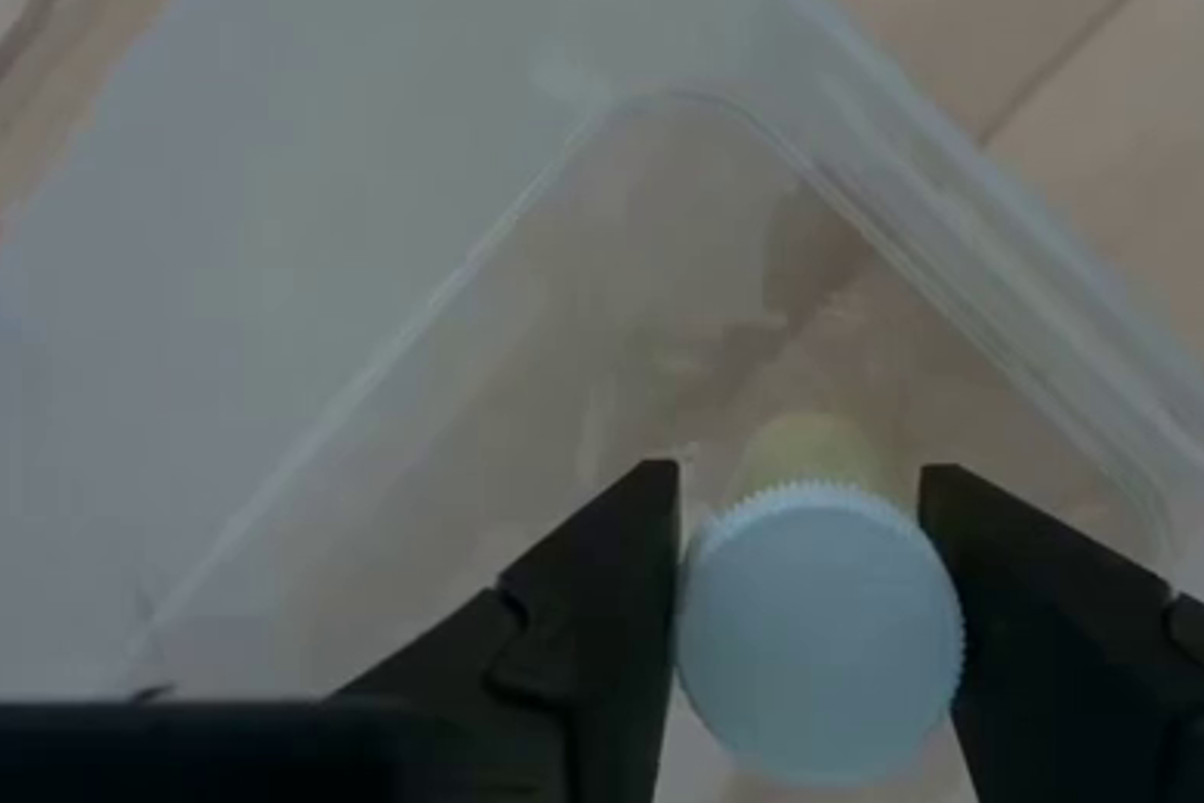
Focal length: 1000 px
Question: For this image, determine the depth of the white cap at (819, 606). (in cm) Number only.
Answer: 8.6

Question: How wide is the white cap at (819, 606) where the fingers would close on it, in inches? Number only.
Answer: 1.0

